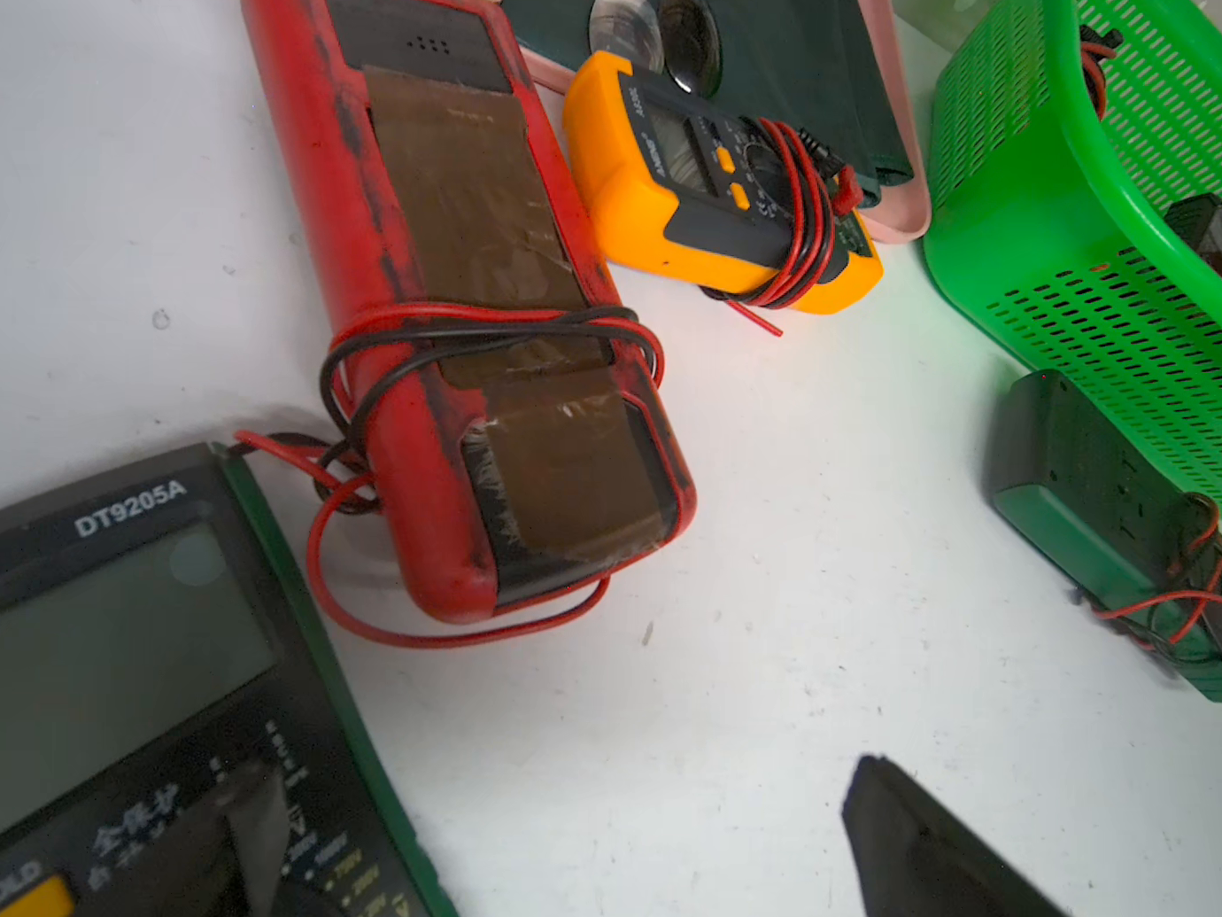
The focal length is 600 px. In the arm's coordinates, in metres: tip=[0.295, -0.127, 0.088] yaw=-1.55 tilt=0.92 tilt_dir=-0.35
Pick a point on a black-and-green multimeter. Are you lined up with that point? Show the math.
Black-and-green multimeter: at (51, 711)
Where the gripper would land if it went straight down: (443, 747)
Offset right in the image ≈ -0.082 m
Offset up in the image ≈ 0.010 m
Image right, in the arm's axes = (cos(yaw), sin(yaw)) = (cos(-1.55), sin(-1.55)) = (0.021, -1.000)
Image up, in the arm's axes = (-sin(yaw), cos(yaw)) = (1.000, 0.021)
Move = offset right × image right + offset up × image up = -0.082 × (0.021, -1.000) + 0.010 × (1.000, 0.021) = (0.008, 0.082) m
Goal = tip + move = (0.295, -0.127) + (0.008, 0.082) = (0.303, -0.045) m
Distance to move = √(0.008² + 0.082²) = 0.082 m
Lined up (within 0.02 m)? 0.082 ≥ 0.02, so no
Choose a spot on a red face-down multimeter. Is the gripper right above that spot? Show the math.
Red face-down multimeter: at (482, 295)
Where the gripper would land if it went straight down: (443, 747)
Offset right in the image ≈ -0.009 m (measured in the arm's xy plane; from this camera angle, the point appears right of the landing spot)
Offset up in the image ≈ 0.106 m
Image right, in the arm's axes = (cos(yaw), sin(yaw)) = (cos(-1.55), sin(-1.55)) = (0.021, -1.000)
Image up, in the arm's axes = (-sin(yaw), cos(yaw)) = (1.000, 0.021)
Move = offset right × image right + offset up × image up = -0.009 × (0.021, -1.000) + 0.106 × (1.000, 0.021) = (0.106, 0.011) m
Goal = tip + move = (0.295, -0.127) + (0.106, 0.011) = (0.401, -0.116) m
Distance to move = √(0.106² + 0.011²) = 0.107 m
Lined up (within 0.02 m)? 0.107 ≥ 0.02, so no
